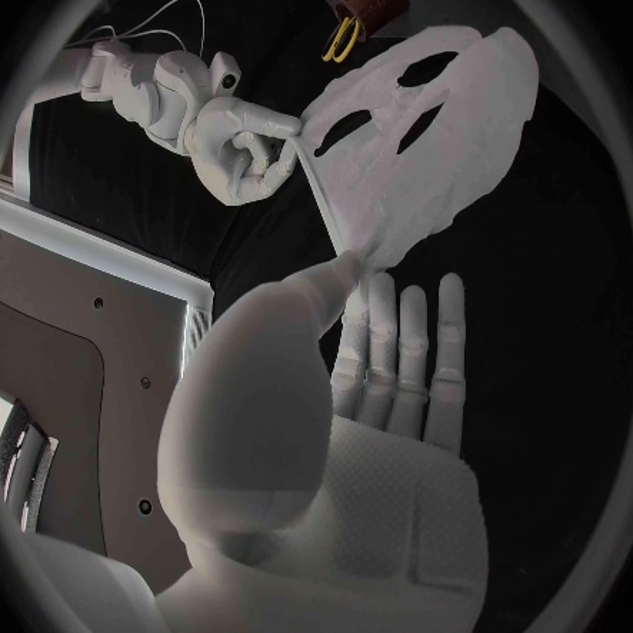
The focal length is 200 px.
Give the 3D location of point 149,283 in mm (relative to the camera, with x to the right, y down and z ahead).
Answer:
(-1217, -205, 1100)

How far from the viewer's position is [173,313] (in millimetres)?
1197

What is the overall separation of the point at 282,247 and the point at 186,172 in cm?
74.4

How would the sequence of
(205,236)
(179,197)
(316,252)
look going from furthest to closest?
(205,236) → (179,197) → (316,252)

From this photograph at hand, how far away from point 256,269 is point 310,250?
0.416m

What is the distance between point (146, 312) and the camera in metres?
1.040

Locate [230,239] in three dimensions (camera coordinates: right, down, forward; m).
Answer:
(-0.611, -0.447, 1.276)

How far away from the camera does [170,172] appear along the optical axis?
843 millimetres

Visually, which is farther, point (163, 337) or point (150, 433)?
point (163, 337)

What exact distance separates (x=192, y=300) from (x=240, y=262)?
0.529 metres

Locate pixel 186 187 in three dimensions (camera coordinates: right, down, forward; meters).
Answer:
(-0.797, -0.647, 0.948)

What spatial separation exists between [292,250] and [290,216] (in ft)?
0.539

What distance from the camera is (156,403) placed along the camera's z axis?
0.927m

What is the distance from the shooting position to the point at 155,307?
109.8 cm

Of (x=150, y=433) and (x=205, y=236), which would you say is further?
(x=205, y=236)

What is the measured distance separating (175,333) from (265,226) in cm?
88.6

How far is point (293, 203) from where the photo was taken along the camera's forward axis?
88.1 cm

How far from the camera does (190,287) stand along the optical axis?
53.39 inches

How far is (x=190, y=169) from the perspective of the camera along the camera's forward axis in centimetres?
88.0

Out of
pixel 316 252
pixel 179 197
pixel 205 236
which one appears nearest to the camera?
pixel 316 252

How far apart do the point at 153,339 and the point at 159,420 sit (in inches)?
17.28

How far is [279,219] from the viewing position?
95.0 centimetres

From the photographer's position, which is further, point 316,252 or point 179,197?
point 179,197
